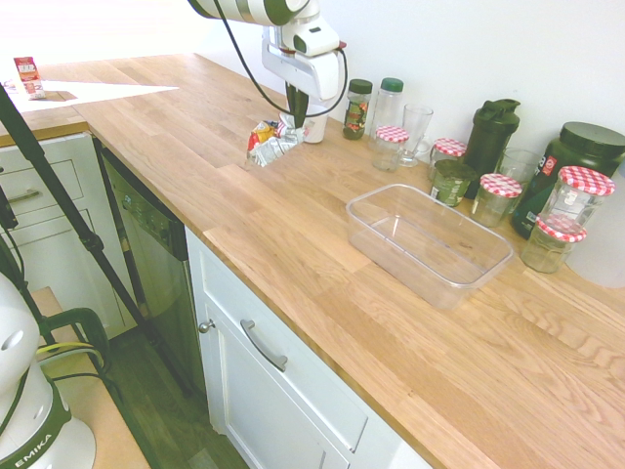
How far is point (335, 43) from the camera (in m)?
0.608
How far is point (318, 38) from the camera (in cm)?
59.9
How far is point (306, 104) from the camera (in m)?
0.742
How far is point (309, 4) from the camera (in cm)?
54.3
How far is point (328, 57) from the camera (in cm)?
61.8
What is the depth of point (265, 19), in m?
0.526
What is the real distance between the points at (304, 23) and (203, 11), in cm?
15.5
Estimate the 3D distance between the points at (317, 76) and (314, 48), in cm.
5.1
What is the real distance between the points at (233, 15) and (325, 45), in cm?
14.6
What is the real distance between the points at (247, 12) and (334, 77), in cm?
17.3
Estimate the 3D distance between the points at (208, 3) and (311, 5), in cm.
14.8
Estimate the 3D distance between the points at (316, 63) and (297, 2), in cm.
10.6
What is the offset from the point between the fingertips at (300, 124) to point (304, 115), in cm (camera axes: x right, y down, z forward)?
0.9, -1.1, -2.4
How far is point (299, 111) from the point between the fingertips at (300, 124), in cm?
4.3
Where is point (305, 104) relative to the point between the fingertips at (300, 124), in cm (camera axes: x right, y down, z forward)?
1.1, -2.6, -4.9
